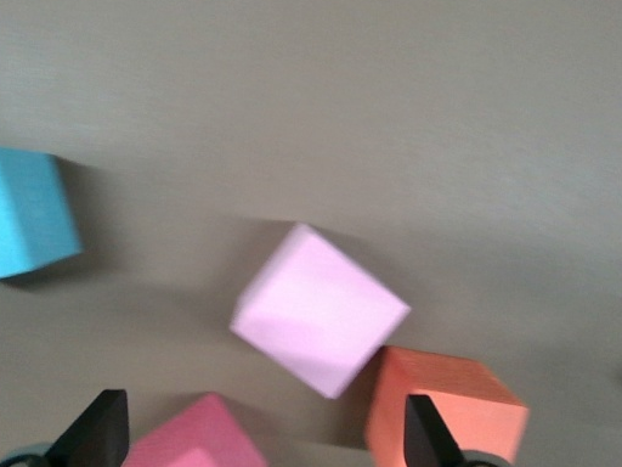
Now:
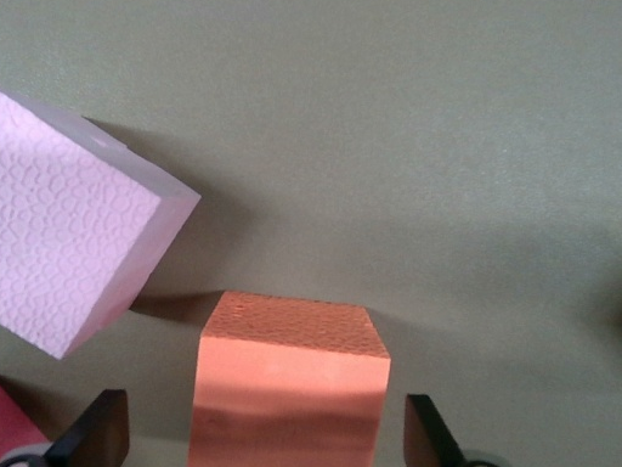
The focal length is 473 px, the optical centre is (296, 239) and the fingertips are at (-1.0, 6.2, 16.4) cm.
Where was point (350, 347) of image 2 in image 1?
[497, 397]
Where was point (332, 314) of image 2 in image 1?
[466, 368]
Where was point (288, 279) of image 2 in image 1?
[431, 338]
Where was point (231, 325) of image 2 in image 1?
[419, 378]
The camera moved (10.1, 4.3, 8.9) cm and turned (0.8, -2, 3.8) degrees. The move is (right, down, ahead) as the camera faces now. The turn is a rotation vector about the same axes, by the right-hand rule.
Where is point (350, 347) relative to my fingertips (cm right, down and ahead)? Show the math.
Match in image 1: (497, 397)
Lens distortion: small
Without the rotation = (497, 397) rotated by (-0.8, 2, -3.8) degrees = (528, 392)
Shift in x = 528 − 350 = 178 px
Pixels from centre = 528 − 296 = 232 px
Depth = (focal length × move right − pixels from centre × move ahead) / shift = (473 × 10.1 − 232 × 8.9) / 178 = (4777.3 − 2064.8) / 178 = 2712.5 / 178 = 15.2 cm
Right of the camera = (x − centre x) × depth / focal length = (350 − 296) × 15.2 / 473 = 1.7 cm
Down from the camera = (y − centre y) × depth / focal length = (347 − 239) × 15.2 / 473 = 3.5 cm
Offset = (right, down, depth) − fingertips = (1.7, 3.5, 15.2) − (-1.0, 6.2, 16.4) = (2.7, -2.7, -1.2) cm
Between the fingers? no
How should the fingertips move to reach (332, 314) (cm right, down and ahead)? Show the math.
Match in image 1: (466, 368)
Lens distortion: small
Without the rotation = (466, 368) rotated by (-0.8, 2, -3.8) degrees = (494, 365)
Shift in x = 494 − 332 = 162 px
Pixels from centre = 494 − 296 = 198 px
Depth = (focal length × move right − pixels from centre × move ahead) / shift = (473 × 10.1 − 198 × 8.9) / 162 = (4777.3 − 1762.2) / 162 = 3015.1 / 162 = 18.6 cm
Right of the camera = (x − centre x) × depth / focal length = (332 − 296) × 18.6 / 473 = 1.4 cm
Down from the camera = (y − centre y) × depth / focal length = (314 − 239) × 18.6 / 473 = 2.9 cm
Offset = (right, down, depth) − fingertips = (1.4, 2.9, 18.6) − (-1.0, 6.2, 16.4) = (2.4, -3.3, 2.2) cm
Between the fingers? no
